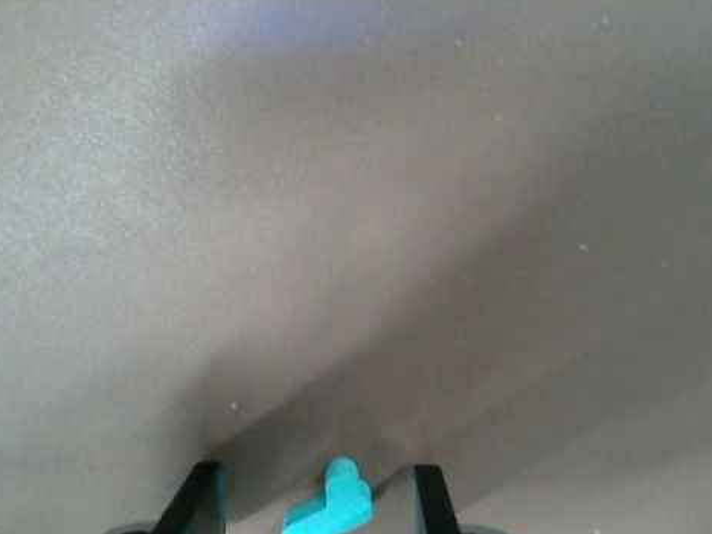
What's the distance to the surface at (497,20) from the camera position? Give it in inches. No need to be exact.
The camera is 5 inches from the surface at (497,20).
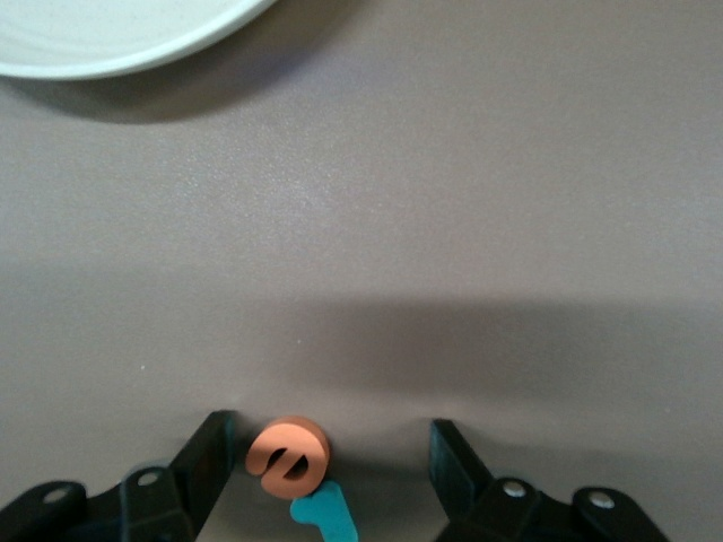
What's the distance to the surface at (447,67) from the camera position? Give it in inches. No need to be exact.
The camera is 6 inches from the surface at (447,67).
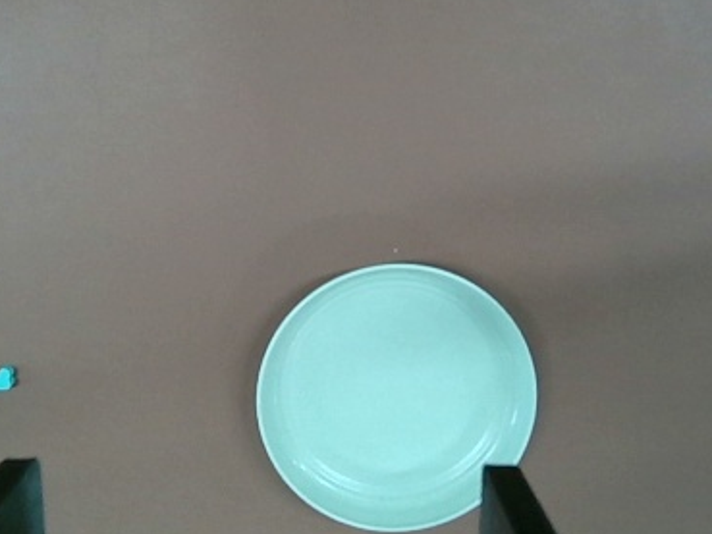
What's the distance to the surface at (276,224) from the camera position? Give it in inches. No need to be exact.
The camera is 21 inches from the surface at (276,224).
